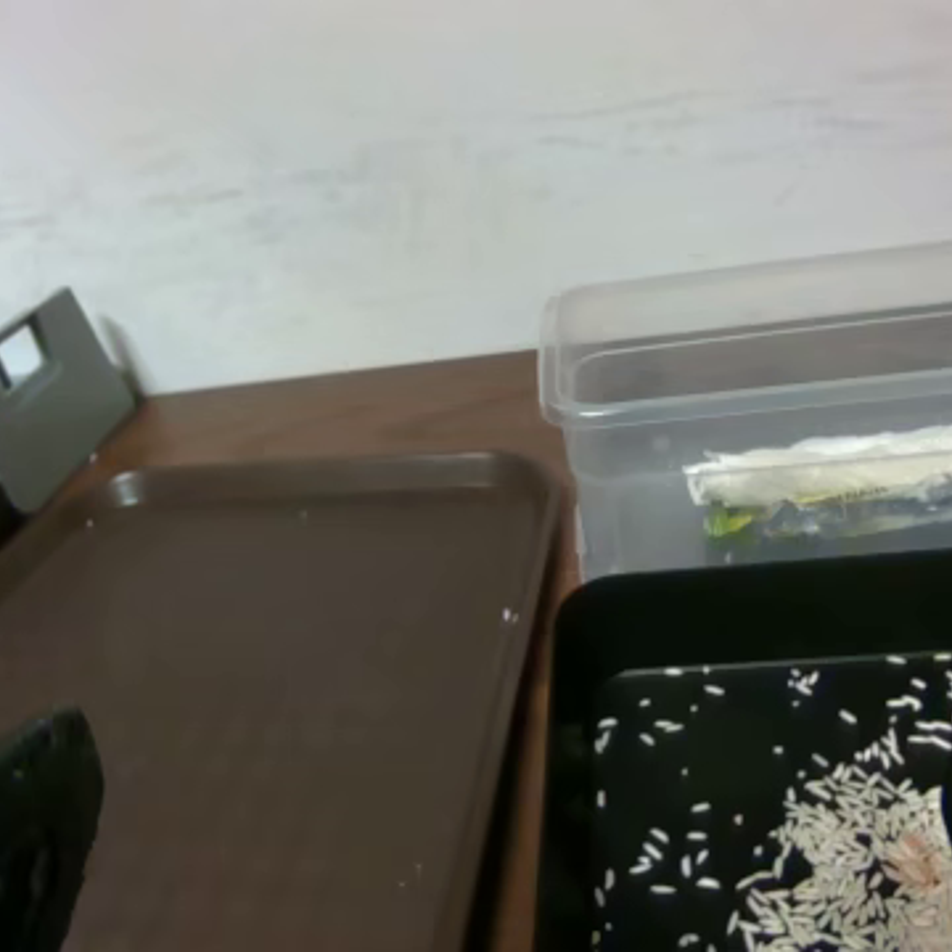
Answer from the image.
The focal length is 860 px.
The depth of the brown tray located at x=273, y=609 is 15.9 inches.
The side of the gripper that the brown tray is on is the left.
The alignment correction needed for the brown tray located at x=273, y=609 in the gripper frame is 4.5 inches to the left and 6.1 inches down.
